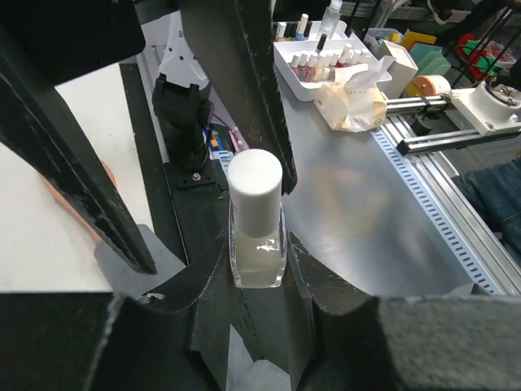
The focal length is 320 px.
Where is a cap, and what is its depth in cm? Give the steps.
Position in the image: (254, 174)
Edges: (229, 193), (281, 193)
Size in the image = 281 - 229 = 52 px
Physical size ≈ 1.5 cm
Depth = focal length · physical size / size in the image = 320 · 1.5 / 52 = 9.2 cm
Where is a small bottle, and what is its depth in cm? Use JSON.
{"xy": [257, 228], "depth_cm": 10.6}
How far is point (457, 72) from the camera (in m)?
2.653
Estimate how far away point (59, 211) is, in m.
0.463
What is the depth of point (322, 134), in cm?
68.2
